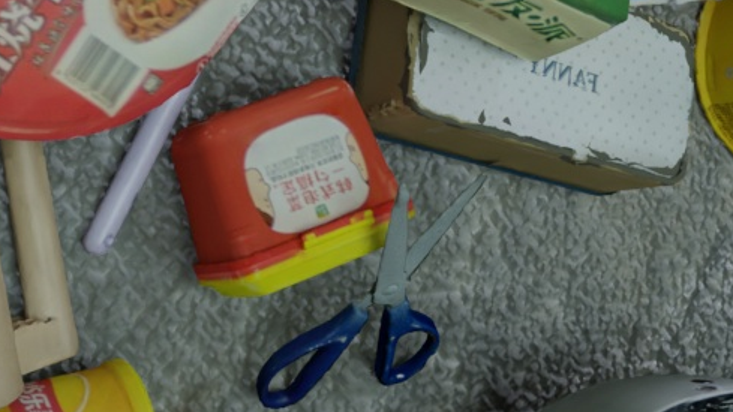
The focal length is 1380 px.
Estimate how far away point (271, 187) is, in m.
0.569
